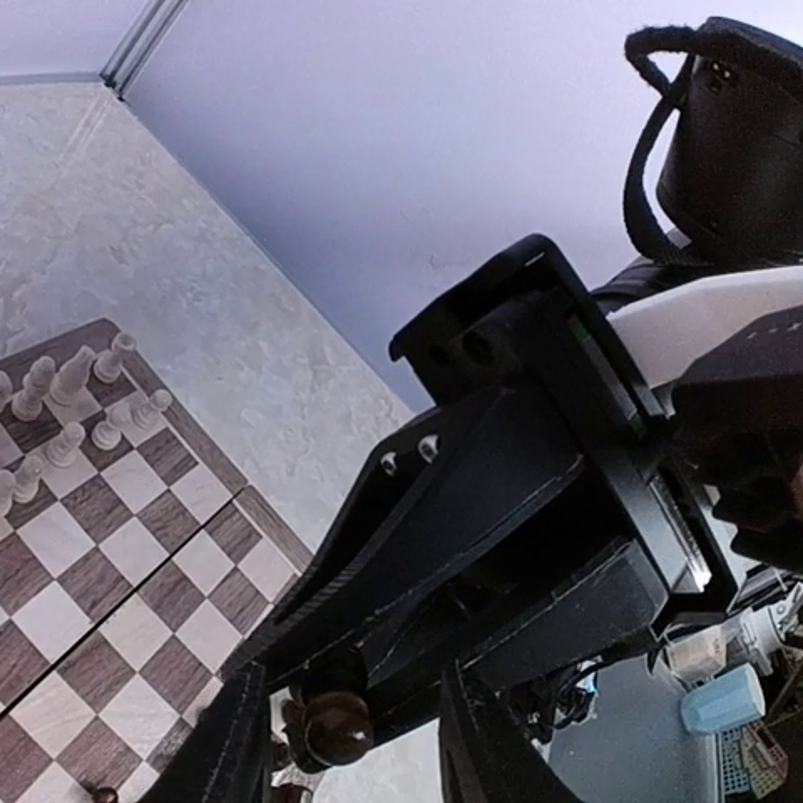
Q1. Distance from the end of the fingers to the board at x=74, y=619, please.
A1. Roughly 20.0 cm

